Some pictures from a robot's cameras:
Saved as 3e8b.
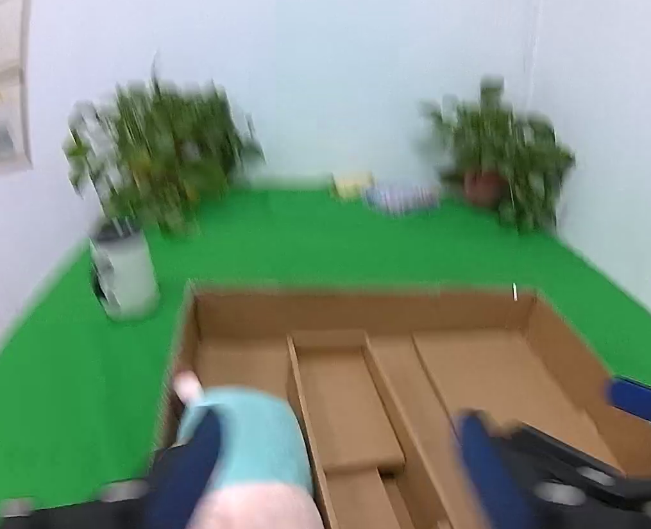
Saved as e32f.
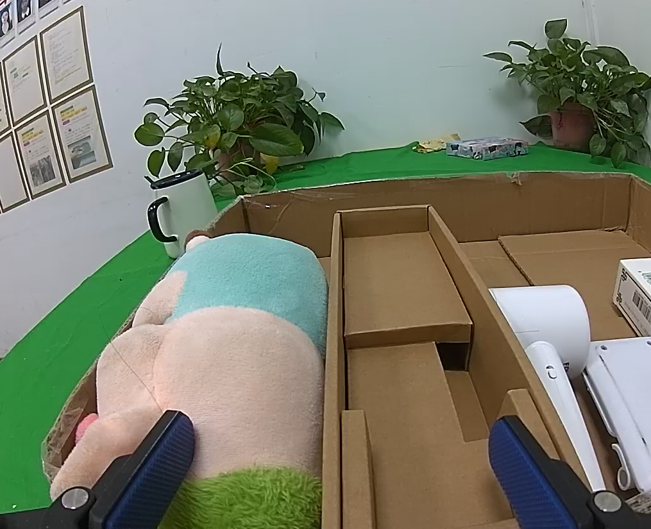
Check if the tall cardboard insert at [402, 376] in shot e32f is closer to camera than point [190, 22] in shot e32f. yes
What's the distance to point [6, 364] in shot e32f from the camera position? 343mm
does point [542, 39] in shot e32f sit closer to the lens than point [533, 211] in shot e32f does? no
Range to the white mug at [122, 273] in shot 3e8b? 504mm
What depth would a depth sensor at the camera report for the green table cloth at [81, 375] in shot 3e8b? 391mm
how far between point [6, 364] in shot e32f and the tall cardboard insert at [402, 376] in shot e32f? 452mm
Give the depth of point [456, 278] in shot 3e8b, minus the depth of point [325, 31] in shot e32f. -359mm
